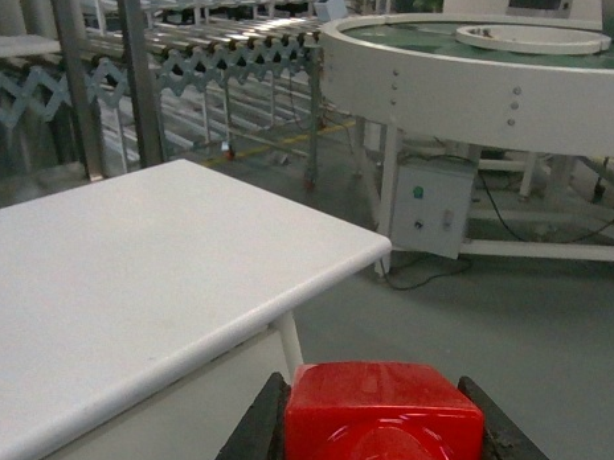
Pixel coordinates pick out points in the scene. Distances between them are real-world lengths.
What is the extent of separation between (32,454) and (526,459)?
447mm

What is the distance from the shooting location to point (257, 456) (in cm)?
7.1

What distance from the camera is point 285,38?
2465mm

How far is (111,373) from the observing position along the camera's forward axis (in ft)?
1.57

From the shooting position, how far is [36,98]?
1.76m

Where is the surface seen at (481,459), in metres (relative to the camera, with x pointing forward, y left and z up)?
(0.075, -0.026, -0.034)

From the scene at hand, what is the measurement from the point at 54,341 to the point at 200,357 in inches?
5.72

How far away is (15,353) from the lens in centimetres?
50.5

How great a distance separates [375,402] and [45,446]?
431 mm

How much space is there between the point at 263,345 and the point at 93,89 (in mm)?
1407

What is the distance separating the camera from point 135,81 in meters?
1.27

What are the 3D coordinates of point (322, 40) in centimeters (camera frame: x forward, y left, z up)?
(211.2, -5.8, 72.7)

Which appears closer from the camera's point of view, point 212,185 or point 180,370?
point 180,370

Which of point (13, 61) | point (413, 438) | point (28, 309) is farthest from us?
point (13, 61)

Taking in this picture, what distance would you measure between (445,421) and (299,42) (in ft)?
8.61

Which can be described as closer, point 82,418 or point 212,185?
point 82,418

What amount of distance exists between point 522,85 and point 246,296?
1.25 metres

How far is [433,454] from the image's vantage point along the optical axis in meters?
0.08

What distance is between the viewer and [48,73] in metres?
1.76

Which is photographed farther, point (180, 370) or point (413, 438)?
point (180, 370)

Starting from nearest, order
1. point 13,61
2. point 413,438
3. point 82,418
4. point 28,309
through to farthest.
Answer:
point 413,438 < point 82,418 < point 28,309 < point 13,61

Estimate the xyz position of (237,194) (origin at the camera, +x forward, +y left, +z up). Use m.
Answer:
(0.862, 0.112, 0.054)

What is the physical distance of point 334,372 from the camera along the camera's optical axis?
9.4 cm
